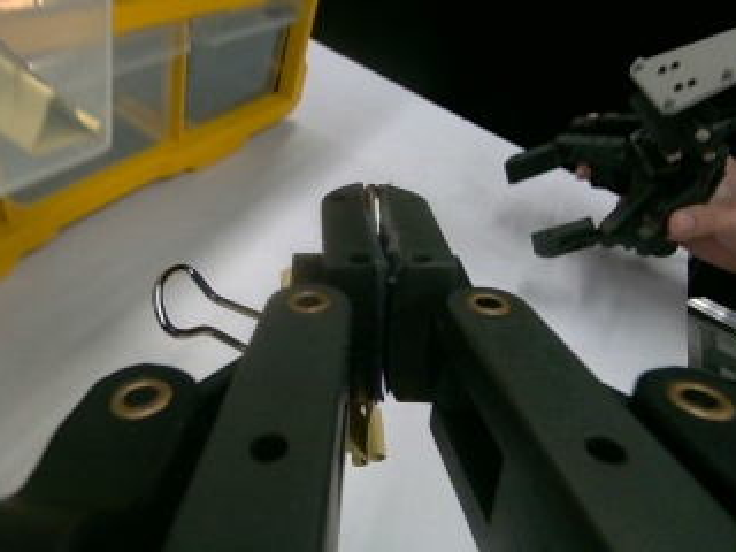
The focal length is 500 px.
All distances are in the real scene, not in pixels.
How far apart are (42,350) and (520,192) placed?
404mm

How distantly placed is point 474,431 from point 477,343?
1.7 cm

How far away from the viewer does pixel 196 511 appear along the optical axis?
0.046 metres

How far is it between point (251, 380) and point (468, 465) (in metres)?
0.038

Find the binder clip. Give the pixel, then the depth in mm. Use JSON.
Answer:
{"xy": [194, 304], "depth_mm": 275}

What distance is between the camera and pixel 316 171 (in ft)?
1.310

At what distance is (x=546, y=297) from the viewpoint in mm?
379

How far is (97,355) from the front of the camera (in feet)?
0.774

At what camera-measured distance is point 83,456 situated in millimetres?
52

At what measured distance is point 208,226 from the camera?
12.60 inches

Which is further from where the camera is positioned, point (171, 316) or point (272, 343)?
point (171, 316)

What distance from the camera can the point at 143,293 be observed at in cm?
26.8

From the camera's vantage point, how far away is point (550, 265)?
40.8cm

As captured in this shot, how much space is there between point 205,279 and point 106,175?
86mm

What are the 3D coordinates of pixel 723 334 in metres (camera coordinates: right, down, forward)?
(1.200, 0.198, 1.758)

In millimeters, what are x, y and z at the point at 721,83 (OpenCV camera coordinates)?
(212, -116, 312)

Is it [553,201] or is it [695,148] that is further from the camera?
[553,201]

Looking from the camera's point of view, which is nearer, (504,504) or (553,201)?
(504,504)
